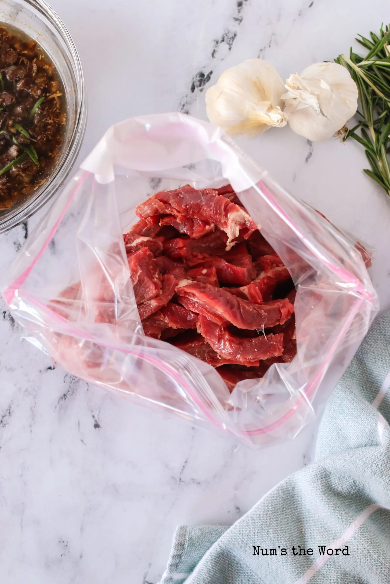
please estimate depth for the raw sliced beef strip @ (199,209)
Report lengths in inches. 18.8
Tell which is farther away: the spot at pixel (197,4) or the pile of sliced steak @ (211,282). spot at pixel (197,4)
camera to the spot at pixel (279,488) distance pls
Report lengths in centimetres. 54.1
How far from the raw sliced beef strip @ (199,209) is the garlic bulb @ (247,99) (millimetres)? 108
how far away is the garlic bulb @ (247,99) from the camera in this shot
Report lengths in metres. 0.522
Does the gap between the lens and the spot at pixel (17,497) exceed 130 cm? Nope
